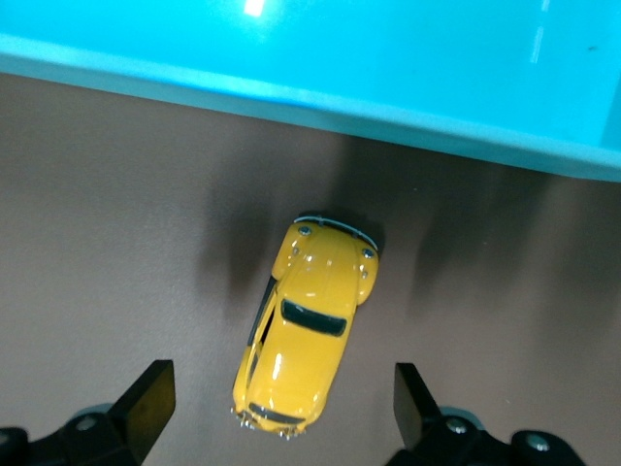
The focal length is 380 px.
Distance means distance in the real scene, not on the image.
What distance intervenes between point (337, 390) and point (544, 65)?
19.9cm

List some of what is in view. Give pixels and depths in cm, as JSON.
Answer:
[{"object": "yellow beetle car", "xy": [309, 331], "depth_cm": 16.4}]

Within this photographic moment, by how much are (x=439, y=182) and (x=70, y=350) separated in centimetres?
21.2

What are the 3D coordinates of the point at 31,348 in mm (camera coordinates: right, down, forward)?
(-148, 60, 196)

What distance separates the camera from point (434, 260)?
0.645 feet

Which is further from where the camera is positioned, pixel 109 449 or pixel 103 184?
pixel 103 184

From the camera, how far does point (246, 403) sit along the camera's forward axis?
17.0 cm

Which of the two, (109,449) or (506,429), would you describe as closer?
(109,449)

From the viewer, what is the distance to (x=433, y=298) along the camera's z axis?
19.9 centimetres

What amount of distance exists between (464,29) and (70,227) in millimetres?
218

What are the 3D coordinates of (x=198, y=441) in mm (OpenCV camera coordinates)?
(-64, 115, 207)

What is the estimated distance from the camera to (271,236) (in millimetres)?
192

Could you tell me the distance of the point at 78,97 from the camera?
0.588ft

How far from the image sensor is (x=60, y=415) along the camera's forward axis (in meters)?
0.202

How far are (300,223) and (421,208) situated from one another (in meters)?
0.064

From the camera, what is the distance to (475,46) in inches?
7.13

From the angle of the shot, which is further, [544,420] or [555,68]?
[544,420]

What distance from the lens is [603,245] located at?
7.81 inches
